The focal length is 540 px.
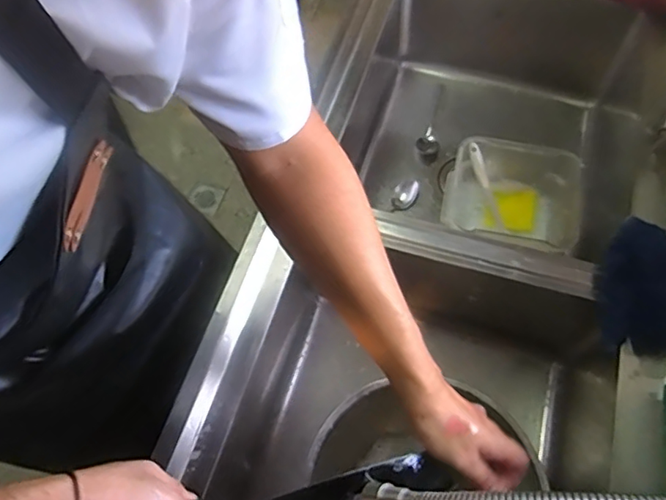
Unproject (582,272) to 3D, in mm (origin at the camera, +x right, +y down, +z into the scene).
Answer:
(312, 28, 672)

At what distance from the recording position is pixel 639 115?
0.968m

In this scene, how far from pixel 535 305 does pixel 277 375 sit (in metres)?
0.414

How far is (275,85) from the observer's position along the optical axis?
36.2 cm

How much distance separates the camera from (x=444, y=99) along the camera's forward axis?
1.089 metres

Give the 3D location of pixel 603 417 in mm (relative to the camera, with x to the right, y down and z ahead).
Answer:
(394, 244, 780)

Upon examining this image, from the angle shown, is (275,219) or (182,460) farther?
(182,460)

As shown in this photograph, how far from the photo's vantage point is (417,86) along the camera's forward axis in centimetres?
111.6

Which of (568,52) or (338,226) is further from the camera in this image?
(568,52)

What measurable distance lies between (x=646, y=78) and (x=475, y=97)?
11.67 inches

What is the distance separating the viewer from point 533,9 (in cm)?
100.4

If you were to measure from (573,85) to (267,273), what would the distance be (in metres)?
0.737

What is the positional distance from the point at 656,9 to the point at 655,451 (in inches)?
27.70

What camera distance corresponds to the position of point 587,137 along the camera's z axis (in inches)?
41.56

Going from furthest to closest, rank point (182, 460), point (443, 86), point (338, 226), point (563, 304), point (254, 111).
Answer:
point (443, 86), point (563, 304), point (182, 460), point (338, 226), point (254, 111)

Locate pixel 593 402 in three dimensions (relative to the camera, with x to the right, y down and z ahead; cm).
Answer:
(38.5, 22.6, 79.1)

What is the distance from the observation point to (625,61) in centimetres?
93.8

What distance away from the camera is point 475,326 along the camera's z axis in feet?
2.869

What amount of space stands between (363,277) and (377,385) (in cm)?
30.5

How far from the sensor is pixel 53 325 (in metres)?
0.514

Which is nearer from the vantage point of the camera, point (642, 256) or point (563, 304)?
point (642, 256)

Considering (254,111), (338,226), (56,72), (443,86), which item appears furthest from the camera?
(443,86)
